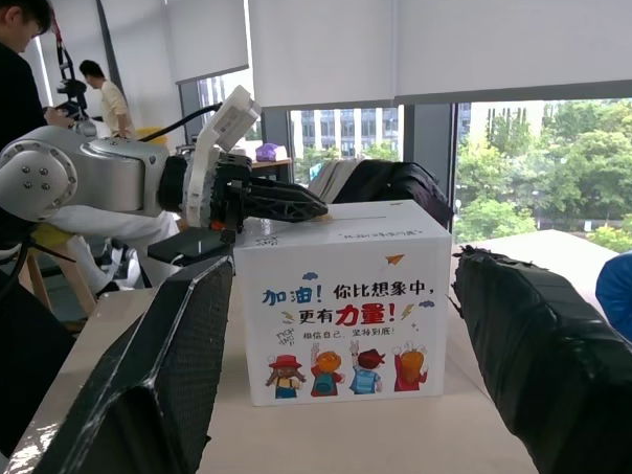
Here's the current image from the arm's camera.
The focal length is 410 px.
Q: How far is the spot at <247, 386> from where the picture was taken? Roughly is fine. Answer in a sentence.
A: The picture puts the spot at <247, 386> at a depth of 15 inches.
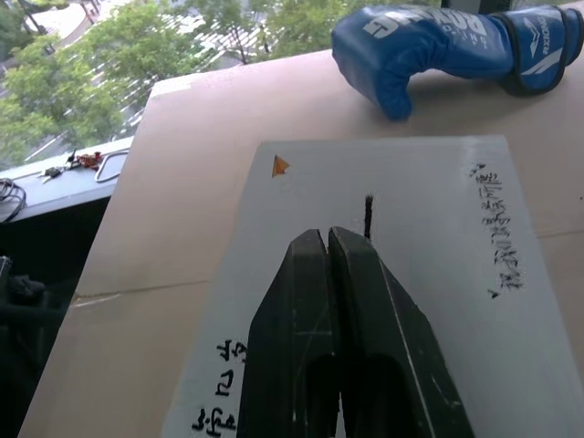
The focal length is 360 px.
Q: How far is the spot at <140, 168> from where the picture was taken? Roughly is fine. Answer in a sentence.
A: The picture puts the spot at <140, 168> at a depth of 17 inches.
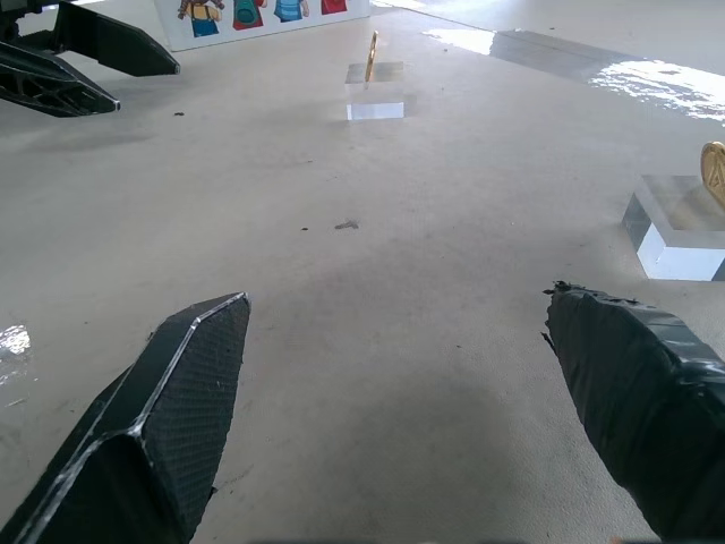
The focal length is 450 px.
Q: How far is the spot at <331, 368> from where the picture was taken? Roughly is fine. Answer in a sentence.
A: The picture puts the spot at <331, 368> at a depth of 5 inches.
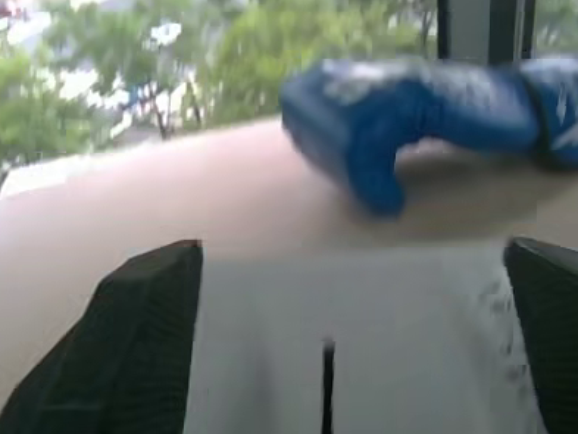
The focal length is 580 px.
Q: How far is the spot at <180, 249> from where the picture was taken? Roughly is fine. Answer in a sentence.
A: The picture puts the spot at <180, 249> at a depth of 4 inches.
